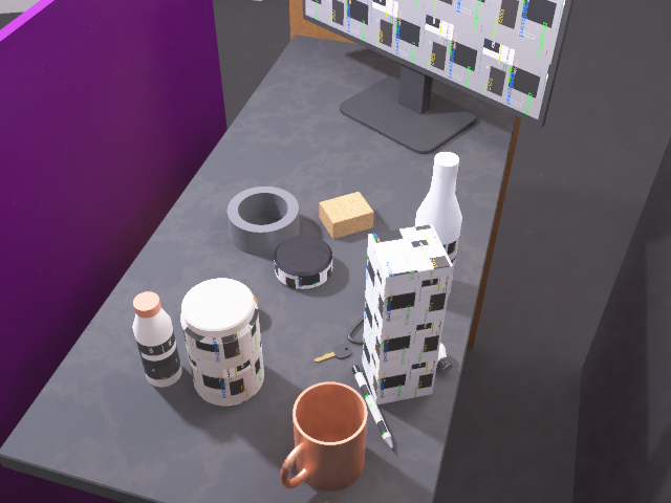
Q: Depth order question: does the bottle @ (155,341) come after point (412,108) going away from the camera? Reply YES or NO.
A: NO
Q: Find the distance between the bottle @ (155,341) and point (534,350). Tell me briefly.
A: Straight line: 150 cm.
Q: In terms of depth, which comes first from the camera: the can @ (303,262) or the pen @ (372,406)? Tell me briefly.
A: The nearer one is the pen.
Q: What's the distance from my viewpoint to the monitor @ (453,52)? Tell me briefly.
A: About 123 cm from the camera.
